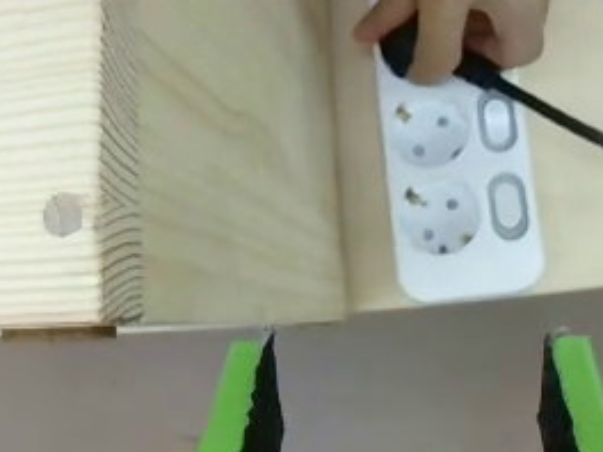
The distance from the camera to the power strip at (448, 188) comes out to 38.5 cm.
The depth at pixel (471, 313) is 46.2 cm.
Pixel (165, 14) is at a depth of 18.1 cm.
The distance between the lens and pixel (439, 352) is 46.4 cm.
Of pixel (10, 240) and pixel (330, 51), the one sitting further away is pixel (330, 51).
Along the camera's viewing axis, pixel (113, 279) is 14.8 cm out.
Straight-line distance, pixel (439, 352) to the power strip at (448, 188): 12.1 cm.
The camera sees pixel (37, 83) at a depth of 15.1 cm.
